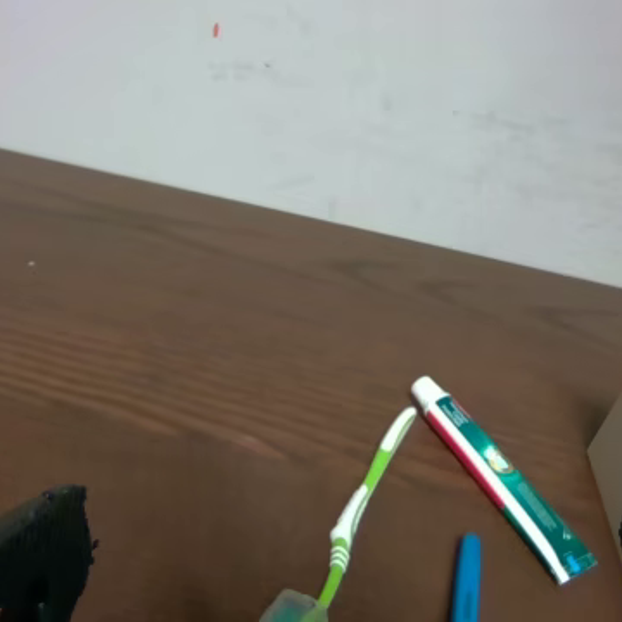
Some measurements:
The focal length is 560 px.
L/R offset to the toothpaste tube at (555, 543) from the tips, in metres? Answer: right 0.110 m
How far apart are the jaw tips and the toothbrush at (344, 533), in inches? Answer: approx. 7.8 in
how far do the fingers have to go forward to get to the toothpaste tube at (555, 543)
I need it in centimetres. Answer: approx. 14.0 cm
